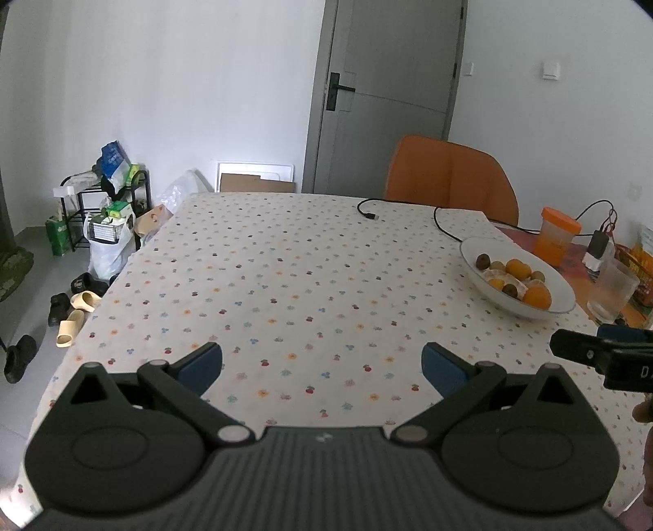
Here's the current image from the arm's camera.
the spot at (212,400)-to-spot at (448,59) depth gap (inches): 48.2
the spot at (535,275) depth estimate (inches): 16.2
the spot at (448,59) ↔ the spot at (123,306) distance (inches): 80.7
distant one of the spot at (418,185), the spot at (123,306): spot at (418,185)
